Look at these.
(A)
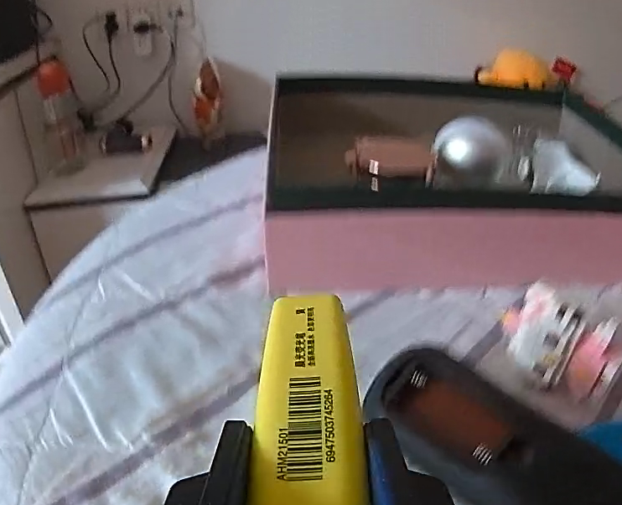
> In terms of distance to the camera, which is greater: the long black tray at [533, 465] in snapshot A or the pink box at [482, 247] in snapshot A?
The pink box
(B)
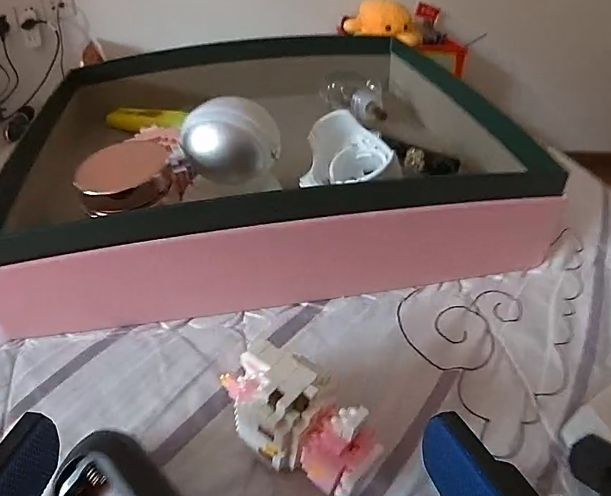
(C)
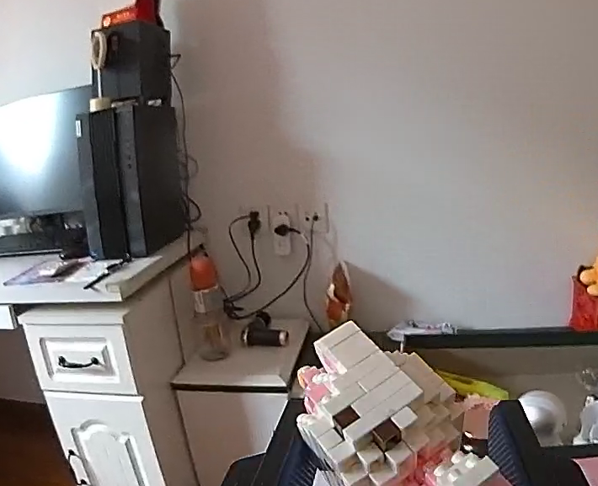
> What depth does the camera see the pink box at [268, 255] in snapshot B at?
Around 17.3 centimetres
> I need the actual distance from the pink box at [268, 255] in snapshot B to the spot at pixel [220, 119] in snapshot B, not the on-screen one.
Around 7.6 centimetres
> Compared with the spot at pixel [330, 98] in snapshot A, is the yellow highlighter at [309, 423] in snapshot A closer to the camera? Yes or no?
Yes
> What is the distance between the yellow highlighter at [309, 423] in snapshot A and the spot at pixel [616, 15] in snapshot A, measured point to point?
Around 162.8 centimetres
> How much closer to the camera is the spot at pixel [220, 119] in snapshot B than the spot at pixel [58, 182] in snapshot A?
85.6 centimetres
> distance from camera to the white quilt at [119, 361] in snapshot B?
Around 16.8 centimetres
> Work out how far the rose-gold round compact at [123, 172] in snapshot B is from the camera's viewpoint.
Around 19.3 centimetres
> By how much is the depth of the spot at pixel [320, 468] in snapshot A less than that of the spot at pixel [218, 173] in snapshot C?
139.7 centimetres
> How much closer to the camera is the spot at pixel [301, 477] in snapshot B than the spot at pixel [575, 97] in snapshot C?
114.9 centimetres
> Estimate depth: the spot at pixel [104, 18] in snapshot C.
Around 120.8 centimetres
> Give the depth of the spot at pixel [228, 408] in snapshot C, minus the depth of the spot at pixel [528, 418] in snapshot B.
106.9 centimetres
